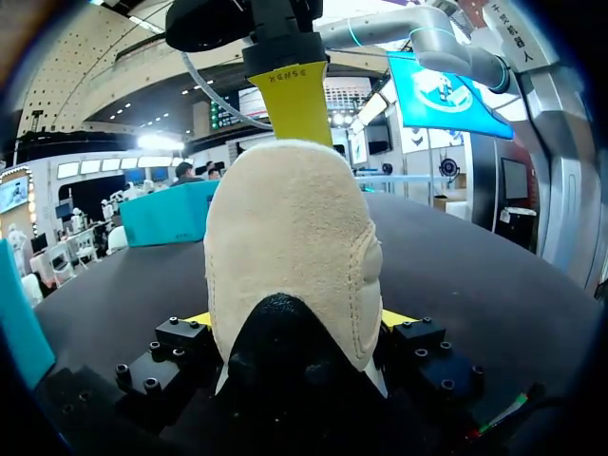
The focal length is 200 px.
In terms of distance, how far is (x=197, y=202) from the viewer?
0.437m

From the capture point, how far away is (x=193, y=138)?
217.38 inches

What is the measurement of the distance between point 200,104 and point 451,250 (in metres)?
7.521

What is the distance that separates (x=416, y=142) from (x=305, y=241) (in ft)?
15.805

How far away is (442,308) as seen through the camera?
0.453ft

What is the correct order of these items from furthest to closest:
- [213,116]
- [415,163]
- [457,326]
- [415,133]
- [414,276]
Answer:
[213,116] > [415,163] > [415,133] > [414,276] > [457,326]

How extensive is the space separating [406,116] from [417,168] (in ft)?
11.112

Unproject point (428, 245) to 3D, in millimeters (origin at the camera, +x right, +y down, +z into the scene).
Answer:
(199, 20, 271)

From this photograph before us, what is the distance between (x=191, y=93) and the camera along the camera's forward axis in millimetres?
4398

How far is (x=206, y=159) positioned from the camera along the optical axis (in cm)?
593.2

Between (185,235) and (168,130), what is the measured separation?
6.886m

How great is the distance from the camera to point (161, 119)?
14.753ft

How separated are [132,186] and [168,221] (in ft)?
20.227

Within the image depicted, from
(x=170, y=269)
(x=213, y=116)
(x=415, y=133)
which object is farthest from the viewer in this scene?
(x=213, y=116)

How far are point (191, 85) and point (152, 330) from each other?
21.958 ft

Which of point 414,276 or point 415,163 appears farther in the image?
point 415,163

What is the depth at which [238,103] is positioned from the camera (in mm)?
5040

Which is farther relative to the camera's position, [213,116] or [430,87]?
[213,116]

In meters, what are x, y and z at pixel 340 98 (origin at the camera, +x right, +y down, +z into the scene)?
(1.108, -3.876, 4.783)

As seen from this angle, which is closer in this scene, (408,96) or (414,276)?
(414,276)

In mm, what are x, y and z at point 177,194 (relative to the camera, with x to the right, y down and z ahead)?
(-292, -90, 399)

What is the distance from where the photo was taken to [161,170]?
5.052 metres

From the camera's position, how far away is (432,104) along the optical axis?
98.3cm
